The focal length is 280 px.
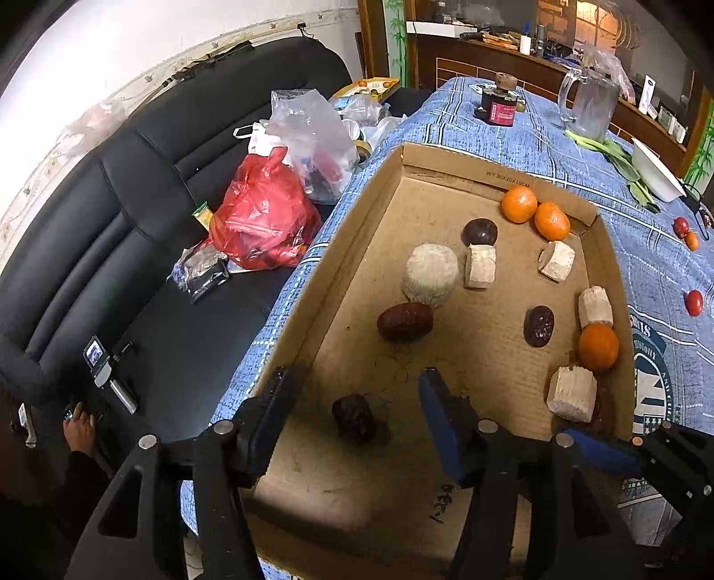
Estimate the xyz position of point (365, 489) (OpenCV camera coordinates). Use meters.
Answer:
(0.005, 0.096, 0.116)

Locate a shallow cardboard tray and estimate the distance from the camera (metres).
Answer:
[446, 154], 0.207 metres

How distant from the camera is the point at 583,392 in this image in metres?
0.106

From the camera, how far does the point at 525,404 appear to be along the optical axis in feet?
0.430

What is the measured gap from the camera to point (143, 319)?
0.627 meters

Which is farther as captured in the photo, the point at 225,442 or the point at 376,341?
the point at 376,341

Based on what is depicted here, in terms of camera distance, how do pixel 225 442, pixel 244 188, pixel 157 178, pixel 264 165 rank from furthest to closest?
pixel 157 178, pixel 264 165, pixel 244 188, pixel 225 442

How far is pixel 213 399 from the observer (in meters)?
0.496

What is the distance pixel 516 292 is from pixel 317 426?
0.512 feet

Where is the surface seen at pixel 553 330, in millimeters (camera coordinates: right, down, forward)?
(136, 21, 153)

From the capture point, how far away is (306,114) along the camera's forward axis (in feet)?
1.659

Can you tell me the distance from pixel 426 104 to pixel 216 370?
660 mm

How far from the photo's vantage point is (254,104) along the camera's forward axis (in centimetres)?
71.2

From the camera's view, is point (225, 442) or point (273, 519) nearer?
point (225, 442)

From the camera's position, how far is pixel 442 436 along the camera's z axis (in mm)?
81

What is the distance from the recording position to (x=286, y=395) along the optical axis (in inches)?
4.03

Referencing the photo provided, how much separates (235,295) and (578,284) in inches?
25.31

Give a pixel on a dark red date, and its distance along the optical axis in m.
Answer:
(355, 417), 0.122 m

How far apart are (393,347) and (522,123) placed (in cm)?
45.3
